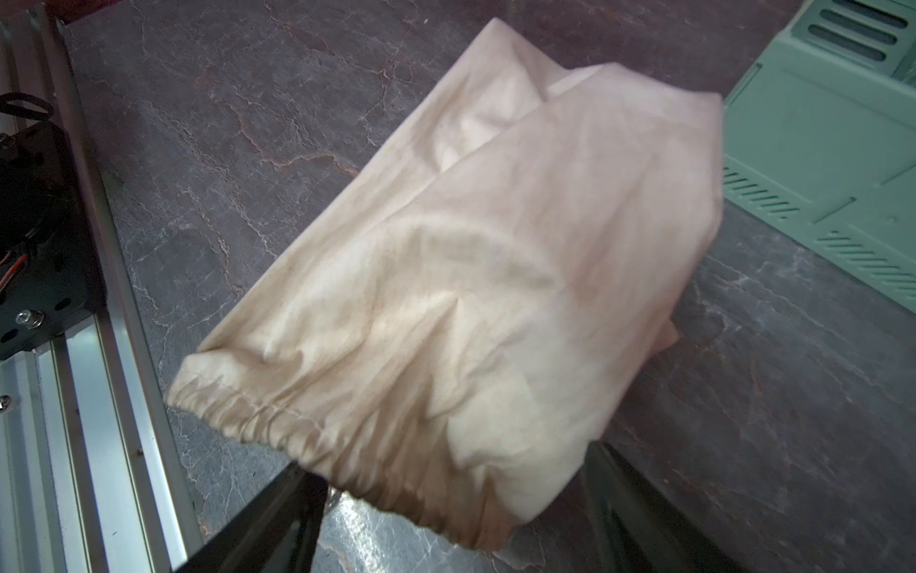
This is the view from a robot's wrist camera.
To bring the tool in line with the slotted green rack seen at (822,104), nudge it right.
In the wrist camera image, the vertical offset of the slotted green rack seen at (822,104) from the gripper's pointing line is 9 cm up.
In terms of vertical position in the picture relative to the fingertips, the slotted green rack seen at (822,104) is further up.
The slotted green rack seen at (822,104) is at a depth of 16 cm.
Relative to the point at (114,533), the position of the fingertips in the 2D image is higher.
